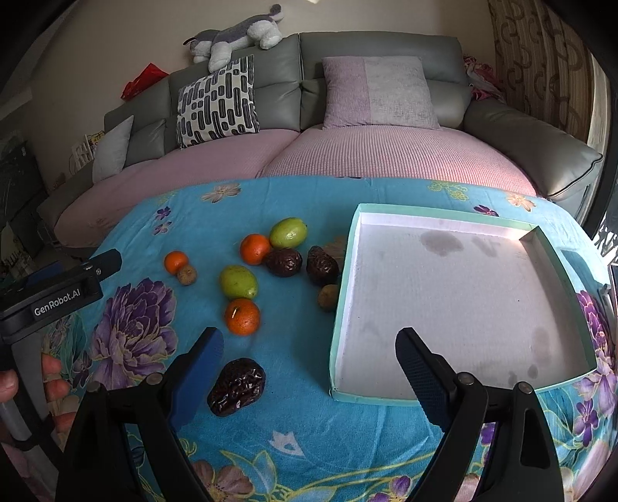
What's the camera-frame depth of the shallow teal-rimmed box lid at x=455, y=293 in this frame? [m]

Its depth is about 0.213 m.

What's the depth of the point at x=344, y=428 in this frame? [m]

Its depth is about 0.147 m.

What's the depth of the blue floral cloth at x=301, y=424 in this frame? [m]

Its depth is about 0.153 m.

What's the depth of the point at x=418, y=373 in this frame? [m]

Its depth is about 0.081 m.

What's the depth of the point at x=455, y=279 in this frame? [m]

Its depth is about 0.225 m.

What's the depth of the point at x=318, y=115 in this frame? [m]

Its depth is about 0.847 m.

